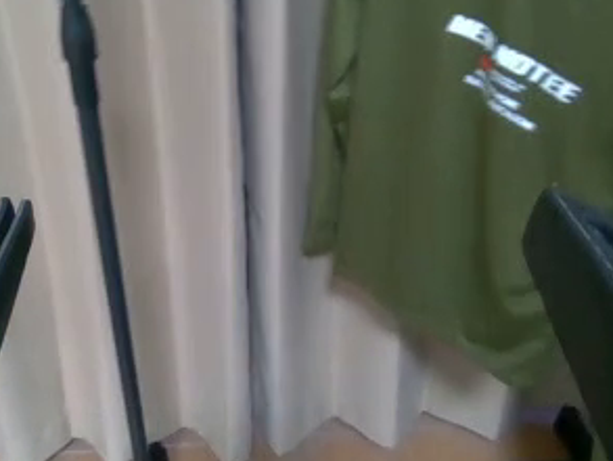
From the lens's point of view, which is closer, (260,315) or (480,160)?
(480,160)

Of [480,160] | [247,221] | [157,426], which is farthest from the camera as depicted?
[157,426]

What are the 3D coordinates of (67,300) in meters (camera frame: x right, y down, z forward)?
(-0.386, 0.113, 1.061)

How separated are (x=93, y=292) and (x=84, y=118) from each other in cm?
41.0

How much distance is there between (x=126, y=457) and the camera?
4.106ft

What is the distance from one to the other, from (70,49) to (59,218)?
382 mm

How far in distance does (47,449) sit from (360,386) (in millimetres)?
597

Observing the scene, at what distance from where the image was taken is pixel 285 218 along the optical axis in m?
0.99

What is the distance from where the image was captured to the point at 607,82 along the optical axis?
65.4 cm

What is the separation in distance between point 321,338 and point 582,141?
0.60 meters

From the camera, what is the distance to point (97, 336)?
108.2 cm

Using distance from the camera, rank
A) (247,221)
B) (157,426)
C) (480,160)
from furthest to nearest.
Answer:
(157,426)
(247,221)
(480,160)

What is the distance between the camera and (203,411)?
1.24 meters

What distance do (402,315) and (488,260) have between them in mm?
168

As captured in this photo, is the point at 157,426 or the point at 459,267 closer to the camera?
the point at 459,267

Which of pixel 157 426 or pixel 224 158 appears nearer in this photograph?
pixel 224 158

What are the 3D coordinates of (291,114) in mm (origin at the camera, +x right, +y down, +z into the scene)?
(-24, -151, 905)

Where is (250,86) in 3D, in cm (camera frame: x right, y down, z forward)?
(-7.7, -18.3, 88.3)

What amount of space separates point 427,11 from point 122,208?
1.651ft

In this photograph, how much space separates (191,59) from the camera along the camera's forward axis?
866 mm

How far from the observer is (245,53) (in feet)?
2.81

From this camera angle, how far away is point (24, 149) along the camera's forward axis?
0.93 meters

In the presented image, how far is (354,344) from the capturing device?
1183mm
